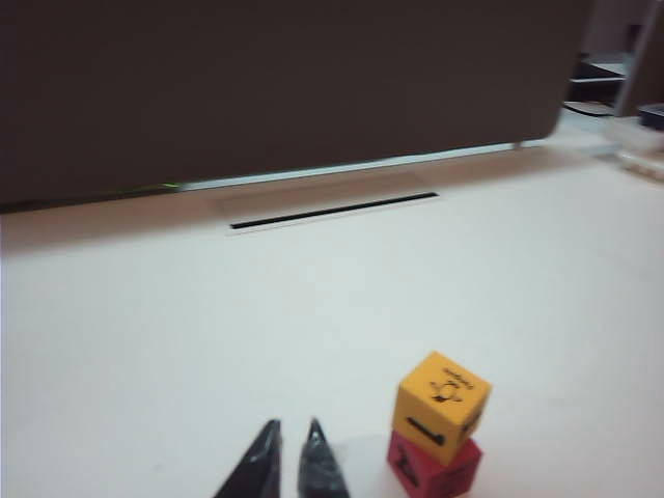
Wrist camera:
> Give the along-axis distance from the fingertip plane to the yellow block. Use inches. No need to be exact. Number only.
7
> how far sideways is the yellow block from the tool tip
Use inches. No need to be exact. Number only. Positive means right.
3
